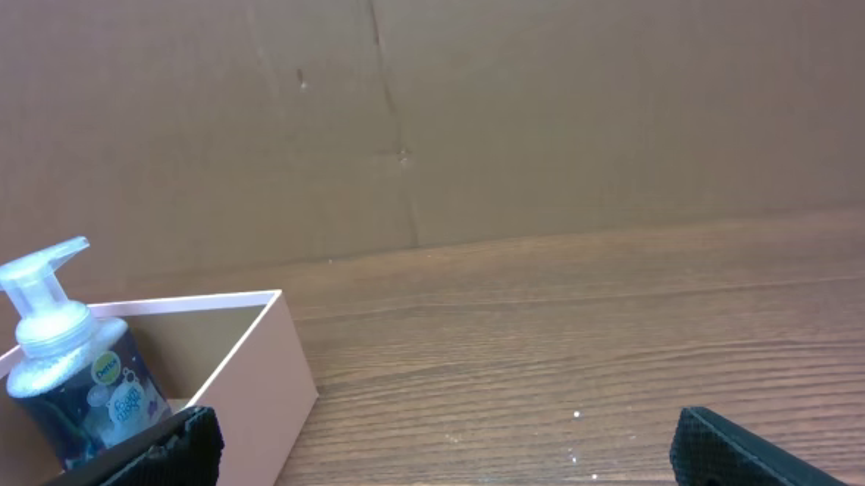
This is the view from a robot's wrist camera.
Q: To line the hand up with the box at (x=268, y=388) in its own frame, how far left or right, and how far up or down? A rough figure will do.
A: 118 millimeters left, 143 millimeters down
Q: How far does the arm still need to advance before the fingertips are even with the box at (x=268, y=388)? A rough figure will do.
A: about 187 millimeters
